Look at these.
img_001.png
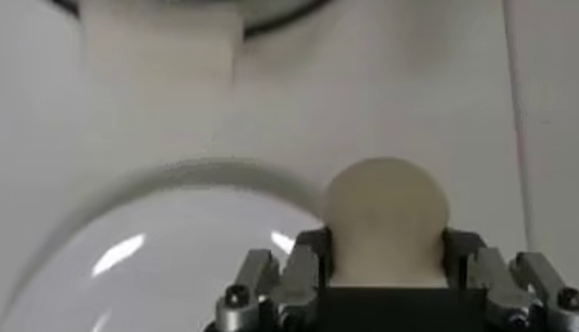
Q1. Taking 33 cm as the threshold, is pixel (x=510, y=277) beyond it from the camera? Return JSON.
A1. {"answer": false}

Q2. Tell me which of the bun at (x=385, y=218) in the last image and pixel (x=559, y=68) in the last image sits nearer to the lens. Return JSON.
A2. {"answer": "bun at (x=385, y=218) in the last image"}

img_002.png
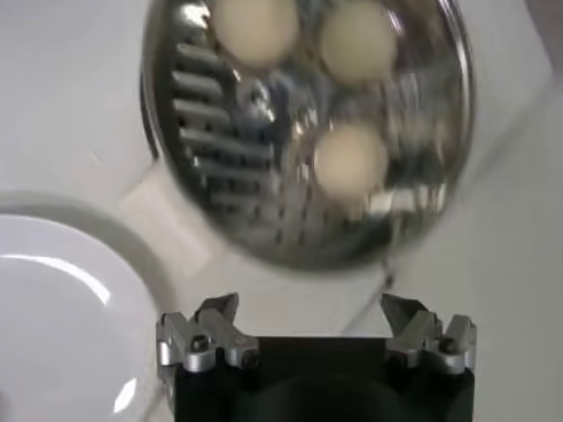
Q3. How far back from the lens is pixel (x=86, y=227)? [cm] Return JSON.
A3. {"answer_cm": 43.5}

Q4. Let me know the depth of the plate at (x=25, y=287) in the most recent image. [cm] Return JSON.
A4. {"answer_cm": 41.4}

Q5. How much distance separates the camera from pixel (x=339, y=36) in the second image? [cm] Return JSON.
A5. {"answer_cm": 33.9}

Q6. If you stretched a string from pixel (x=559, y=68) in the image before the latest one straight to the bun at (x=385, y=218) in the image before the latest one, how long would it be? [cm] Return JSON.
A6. {"answer_cm": 38.6}

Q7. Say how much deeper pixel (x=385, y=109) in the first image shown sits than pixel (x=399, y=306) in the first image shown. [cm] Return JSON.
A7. {"answer_cm": 32.5}

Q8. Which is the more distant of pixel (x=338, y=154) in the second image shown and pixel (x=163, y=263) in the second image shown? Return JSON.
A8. {"answer": "pixel (x=163, y=263) in the second image shown"}

